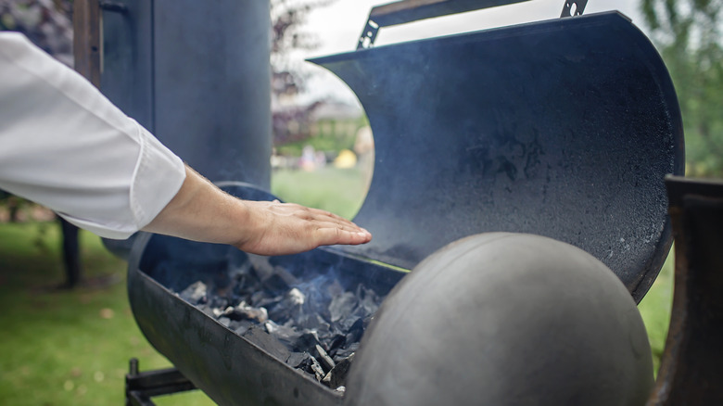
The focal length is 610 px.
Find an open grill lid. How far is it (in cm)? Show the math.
Location: (520, 140)
Edges: (373, 129), (681, 151)
Size in pixels = sqrt((681 - 373)^2 + (151 - 129)^2) = 309 px
Actual size: about 52.0 cm
Distance from the camera = focal length * actual size / size in pixels = 610 * 52.0 / 309 = 102.7 cm
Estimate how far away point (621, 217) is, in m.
0.922
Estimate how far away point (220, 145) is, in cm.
146.4
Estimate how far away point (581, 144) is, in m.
0.968
